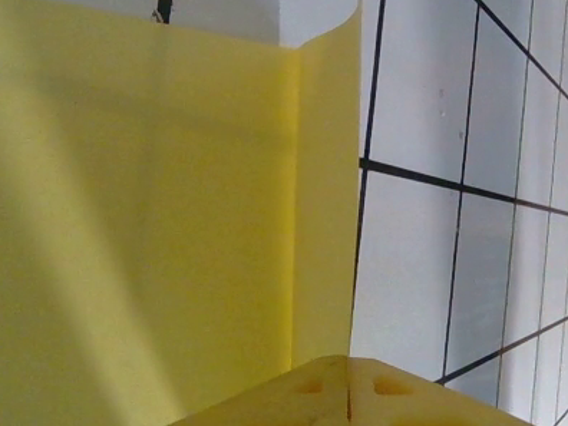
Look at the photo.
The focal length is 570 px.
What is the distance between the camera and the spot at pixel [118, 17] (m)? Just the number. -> 0.12
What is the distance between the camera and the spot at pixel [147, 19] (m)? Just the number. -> 0.13
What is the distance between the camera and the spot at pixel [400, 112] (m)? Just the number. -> 0.23
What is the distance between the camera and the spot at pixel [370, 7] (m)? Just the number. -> 0.20
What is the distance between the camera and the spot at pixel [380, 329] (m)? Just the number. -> 0.23
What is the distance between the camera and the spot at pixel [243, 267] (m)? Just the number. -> 0.16
